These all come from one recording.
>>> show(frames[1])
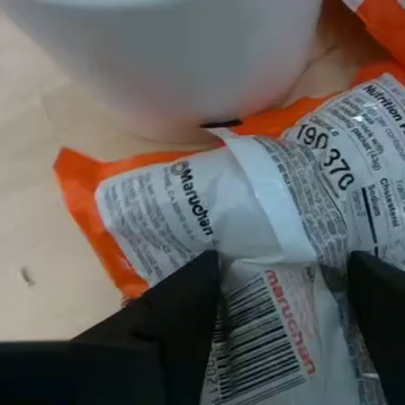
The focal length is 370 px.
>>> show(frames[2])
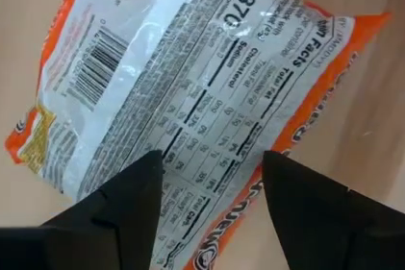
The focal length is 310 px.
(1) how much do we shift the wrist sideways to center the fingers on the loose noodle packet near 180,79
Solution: Left 1.1 cm
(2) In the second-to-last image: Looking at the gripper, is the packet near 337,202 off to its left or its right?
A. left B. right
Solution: B
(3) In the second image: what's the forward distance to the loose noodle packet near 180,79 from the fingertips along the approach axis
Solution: 0.7 cm
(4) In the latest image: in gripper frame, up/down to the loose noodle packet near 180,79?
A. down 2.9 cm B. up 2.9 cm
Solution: B
